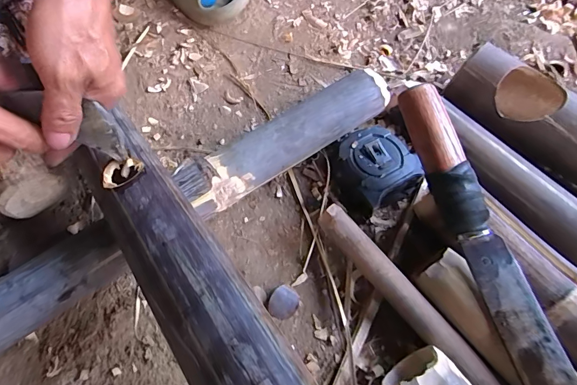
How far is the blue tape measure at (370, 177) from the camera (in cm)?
40.2
